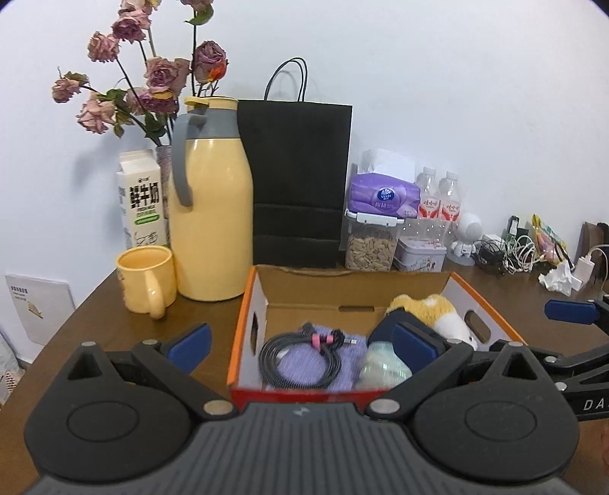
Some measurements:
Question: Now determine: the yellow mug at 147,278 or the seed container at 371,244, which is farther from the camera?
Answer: The seed container.

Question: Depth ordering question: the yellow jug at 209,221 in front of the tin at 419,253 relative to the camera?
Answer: yes

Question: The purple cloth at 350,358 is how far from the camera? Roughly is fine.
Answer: It's 321 mm away.

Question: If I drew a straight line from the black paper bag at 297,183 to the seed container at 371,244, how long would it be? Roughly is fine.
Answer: approx 187 mm

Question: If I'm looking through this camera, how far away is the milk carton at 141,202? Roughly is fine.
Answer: About 447 mm.

